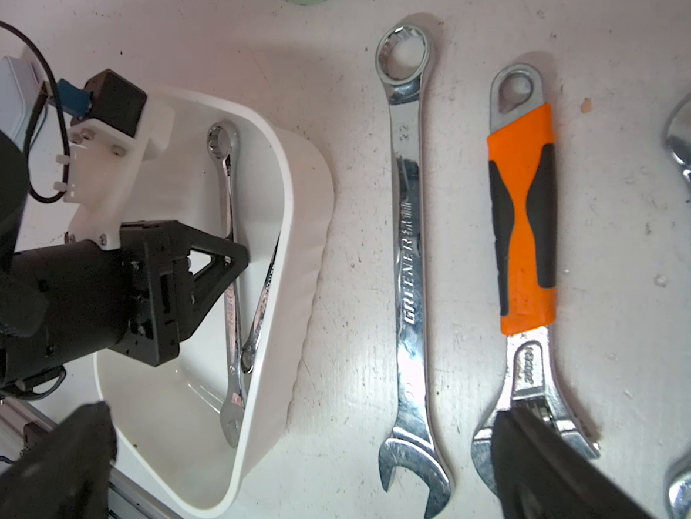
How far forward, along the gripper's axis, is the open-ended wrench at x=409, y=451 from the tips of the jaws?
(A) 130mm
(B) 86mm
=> (B) 86mm
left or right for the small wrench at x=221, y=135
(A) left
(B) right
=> (A) left
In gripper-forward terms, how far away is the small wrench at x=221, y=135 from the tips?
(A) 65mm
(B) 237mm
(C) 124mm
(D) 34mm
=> (B) 237mm
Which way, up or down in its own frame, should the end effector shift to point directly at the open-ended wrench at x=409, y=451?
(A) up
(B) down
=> (B) down
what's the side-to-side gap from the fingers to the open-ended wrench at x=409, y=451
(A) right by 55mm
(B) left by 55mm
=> (A) right by 55mm
